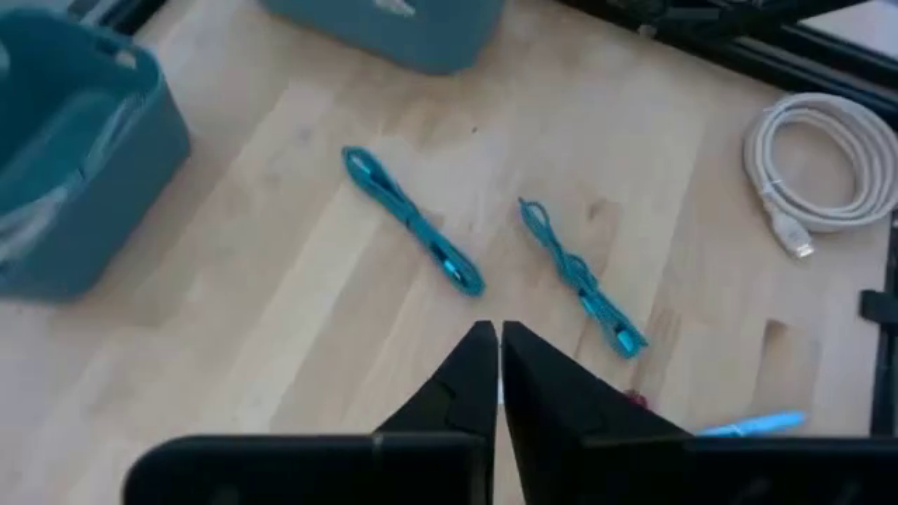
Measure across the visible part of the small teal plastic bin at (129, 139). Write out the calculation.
Physical size ≈ 19.1 cm
Opposite edges: (94, 28), (94, 282)
Apparent size = 282 - 28 = 254 px
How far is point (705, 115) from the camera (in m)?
0.446
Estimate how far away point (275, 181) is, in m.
0.389
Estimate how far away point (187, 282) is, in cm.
35.5
